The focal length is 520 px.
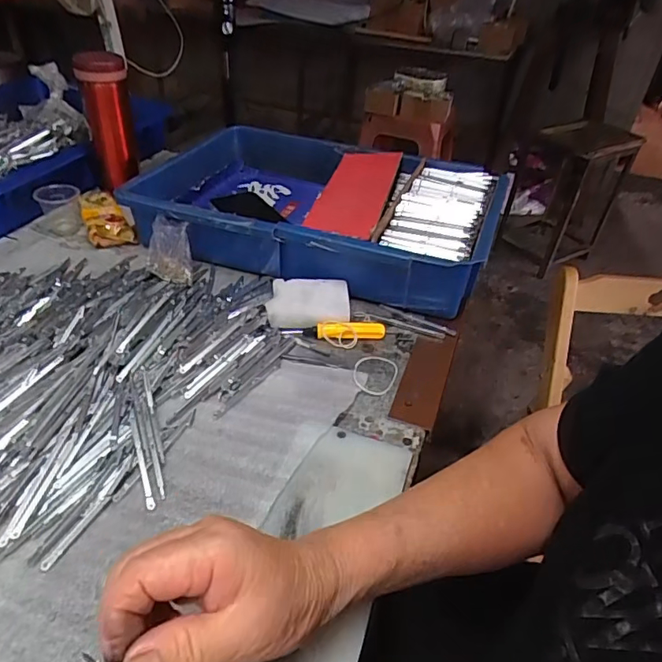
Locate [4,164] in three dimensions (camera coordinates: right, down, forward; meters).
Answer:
(-0.386, -0.197, 0.609)

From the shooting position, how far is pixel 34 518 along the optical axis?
0.350m

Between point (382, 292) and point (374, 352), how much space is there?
0.080 metres

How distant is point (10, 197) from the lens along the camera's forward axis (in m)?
0.604

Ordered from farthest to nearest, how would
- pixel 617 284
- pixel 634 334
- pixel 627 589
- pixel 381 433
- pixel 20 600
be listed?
pixel 634 334 > pixel 617 284 > pixel 381 433 > pixel 20 600 > pixel 627 589

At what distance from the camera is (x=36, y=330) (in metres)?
0.465

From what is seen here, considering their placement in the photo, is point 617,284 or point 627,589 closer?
point 627,589

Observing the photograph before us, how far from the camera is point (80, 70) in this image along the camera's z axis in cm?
60.8

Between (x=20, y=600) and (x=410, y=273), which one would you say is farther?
(x=410, y=273)

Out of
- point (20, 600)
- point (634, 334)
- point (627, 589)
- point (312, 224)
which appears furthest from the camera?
point (634, 334)

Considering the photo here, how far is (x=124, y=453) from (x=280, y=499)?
12.8 centimetres

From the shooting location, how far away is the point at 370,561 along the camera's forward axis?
27.2 centimetres

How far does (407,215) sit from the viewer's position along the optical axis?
58.5cm

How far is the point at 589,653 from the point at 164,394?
1.129ft

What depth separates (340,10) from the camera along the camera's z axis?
1522mm

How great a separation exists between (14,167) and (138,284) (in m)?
0.262

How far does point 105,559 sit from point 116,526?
0.023 metres

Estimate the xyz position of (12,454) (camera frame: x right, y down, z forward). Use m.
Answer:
(-0.228, 0.088, 0.369)

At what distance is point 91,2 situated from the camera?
5.111 ft

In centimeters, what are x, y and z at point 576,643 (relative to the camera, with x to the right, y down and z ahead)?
(11.3, 14.4, 23.8)

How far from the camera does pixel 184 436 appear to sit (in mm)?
413

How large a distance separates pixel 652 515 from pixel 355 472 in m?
0.212
